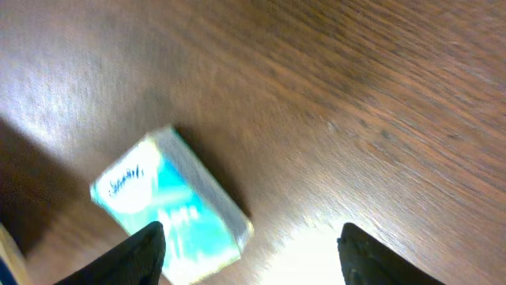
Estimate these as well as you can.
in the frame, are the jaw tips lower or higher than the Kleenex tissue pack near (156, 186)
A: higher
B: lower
B
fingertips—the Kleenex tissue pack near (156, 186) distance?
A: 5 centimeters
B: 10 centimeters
A
